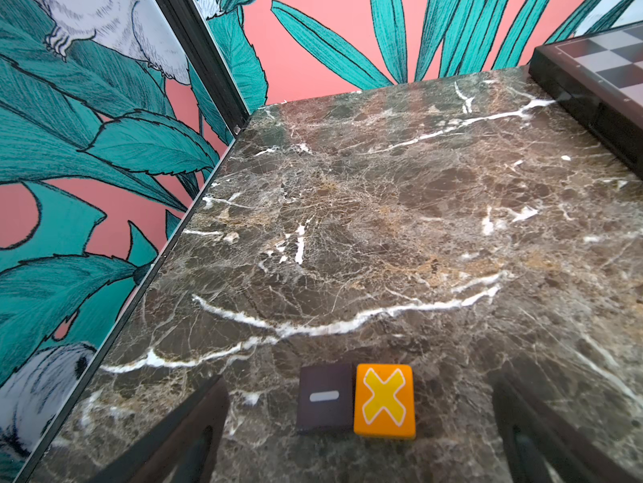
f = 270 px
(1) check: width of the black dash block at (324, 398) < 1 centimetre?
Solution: no
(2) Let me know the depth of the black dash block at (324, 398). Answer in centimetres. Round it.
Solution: That's 14 centimetres.
